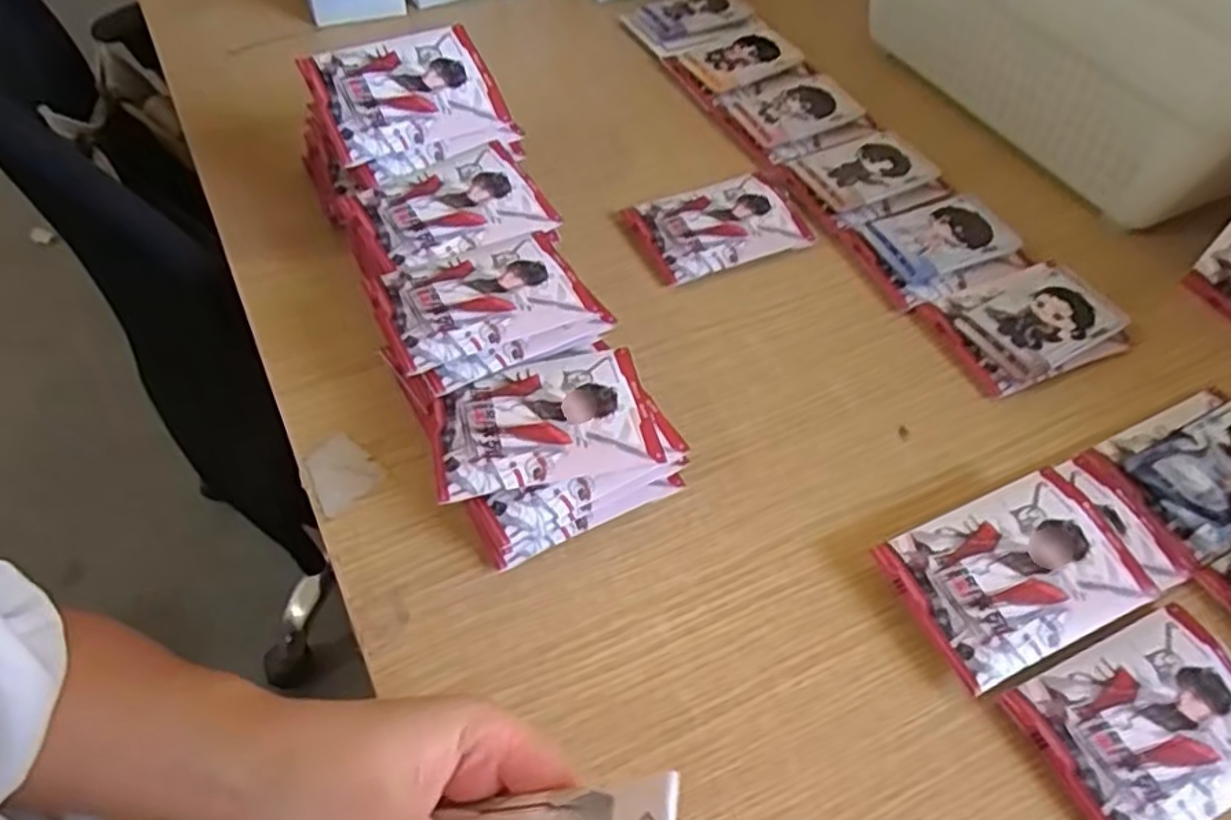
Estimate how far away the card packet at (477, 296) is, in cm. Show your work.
Endpoints: (384, 330), (580, 281)
Actual span ≈ 10.2 cm
Span in the image = √((580 − 384)² + (330 − 281)²) = 202 px
Focal length ≈ 790 px
Depth = focal length × actual span ÷ span in the image = 790 × 10.2 ÷ 202 = 39.9 cm
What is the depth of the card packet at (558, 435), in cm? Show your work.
Endpoints: (439, 488), (683, 442)
Actual span ≈ 11.5 cm
Span in the image = √((683 − 439)² + (488 − 442)²) = 248 px
Depth = focal length × actual span ÷ span in the image = 790 × 11.5 ÷ 248 = 36.6 cm
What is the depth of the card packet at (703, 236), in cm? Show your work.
Endpoints: (641, 250), (791, 205)
Actual span ≈ 10.0 cm
Span in the image = √((791 − 641)² + (250 − 205)²) = 157 px
Depth = focal length × actual span ÷ span in the image = 790 × 10.0 ÷ 157 = 50.3 cm
